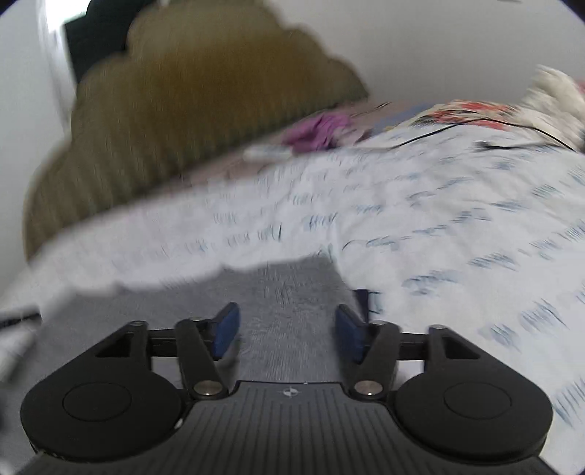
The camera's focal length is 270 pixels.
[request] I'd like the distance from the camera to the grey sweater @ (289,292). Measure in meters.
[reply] It's roughly 0.217 meters from the lens.
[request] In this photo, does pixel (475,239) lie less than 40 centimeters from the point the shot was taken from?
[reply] Yes
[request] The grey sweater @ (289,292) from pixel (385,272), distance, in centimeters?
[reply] It's about 7.9 centimeters.
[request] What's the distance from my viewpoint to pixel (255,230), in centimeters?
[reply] Pixel (255,230) sits about 32.2 centimeters away.
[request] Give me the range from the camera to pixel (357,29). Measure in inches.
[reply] 54.2 inches, roughly.
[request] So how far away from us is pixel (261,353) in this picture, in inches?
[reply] Estimated at 6.8 inches.
